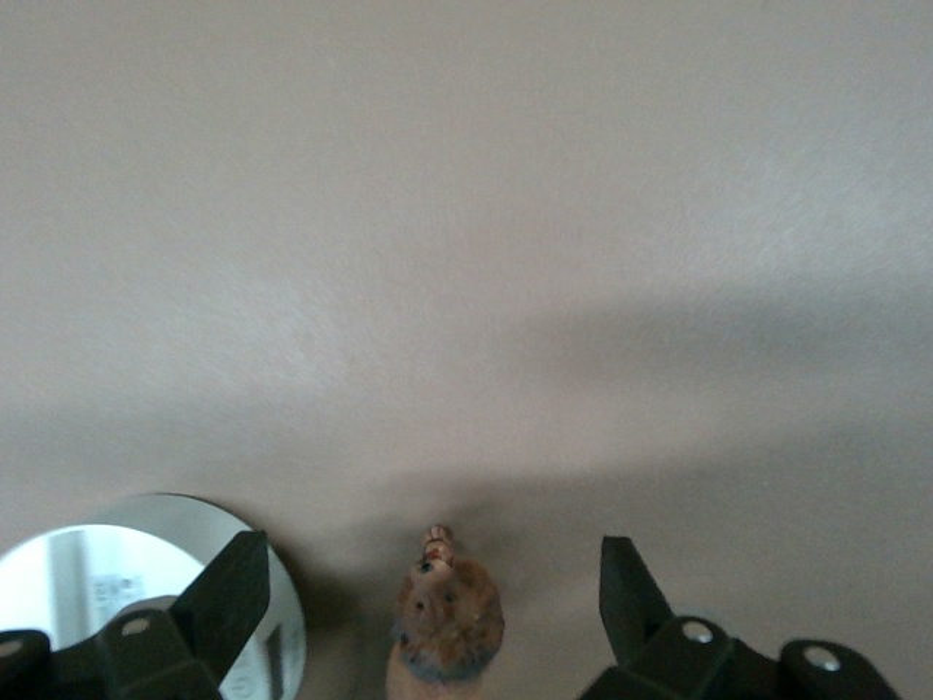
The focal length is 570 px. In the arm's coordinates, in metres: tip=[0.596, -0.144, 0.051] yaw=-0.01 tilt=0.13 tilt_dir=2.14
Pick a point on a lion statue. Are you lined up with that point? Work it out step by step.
Lion statue: at (446, 624)
Going straight down, the gripper lands at: (435, 569)
Gap right in the picture ≈ 0.005 m
Gap up in the picture ≈ -0.010 m
Picture right, in the arm's axes = (cos(yaw), sin(yaw)) = (cos(-0.01), sin(-0.01)) = (1.000, -0.010)
Picture up, in the arm's axes = (-sin(yaw), cos(yaw)) = (0.010, 1.000)
Move = gap right · picture right + gap up · picture up = 0.005 · (1.000, -0.010) + (-0.010) · (0.010, 1.000) = (0.005, -0.010) m
New position = tip + move = (0.596, -0.144) + (0.005, -0.010) = (0.601, -0.154) m
Length of the move = √(0.005² + (-0.010)²) = 0.011 m
Lined up (within 0.02 m)? 0.011 < 0.02, so yes
